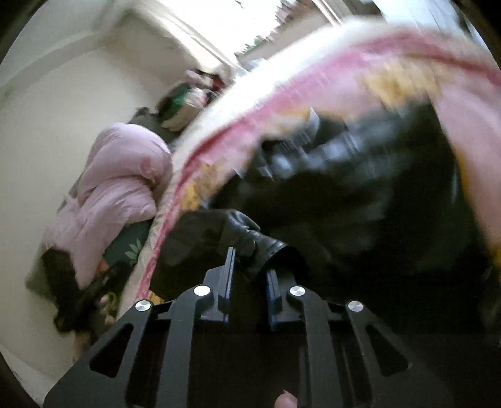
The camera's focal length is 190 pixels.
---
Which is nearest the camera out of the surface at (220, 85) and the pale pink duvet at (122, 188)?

pale pink duvet at (122, 188)

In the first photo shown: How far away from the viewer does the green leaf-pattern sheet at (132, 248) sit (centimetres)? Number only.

65.8

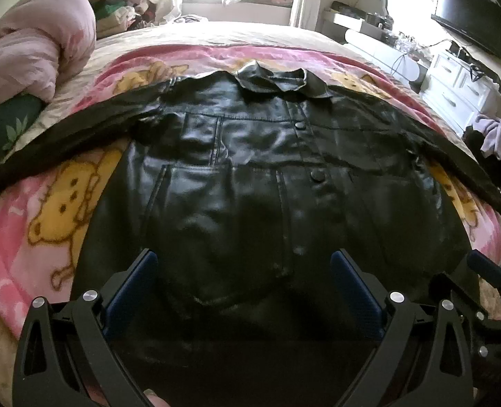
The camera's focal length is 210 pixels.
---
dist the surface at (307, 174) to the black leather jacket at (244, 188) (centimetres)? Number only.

7.8

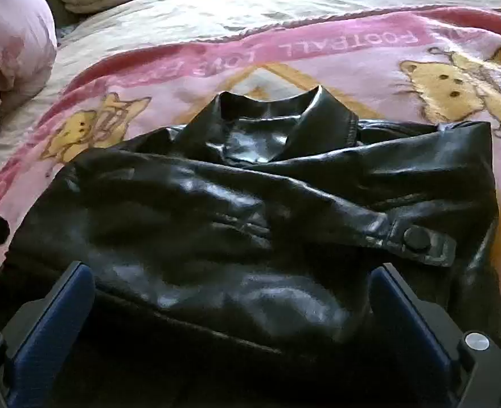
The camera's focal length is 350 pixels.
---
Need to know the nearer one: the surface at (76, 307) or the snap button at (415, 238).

surface at (76, 307)

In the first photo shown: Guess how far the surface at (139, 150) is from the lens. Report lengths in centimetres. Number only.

74.4

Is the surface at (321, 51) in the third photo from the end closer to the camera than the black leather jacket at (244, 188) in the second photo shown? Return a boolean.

false

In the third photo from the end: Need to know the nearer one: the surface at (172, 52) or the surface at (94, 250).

surface at (94, 250)

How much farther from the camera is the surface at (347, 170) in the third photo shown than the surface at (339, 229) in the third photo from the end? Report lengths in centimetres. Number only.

9.4

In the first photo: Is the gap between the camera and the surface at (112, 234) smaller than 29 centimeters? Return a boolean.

false

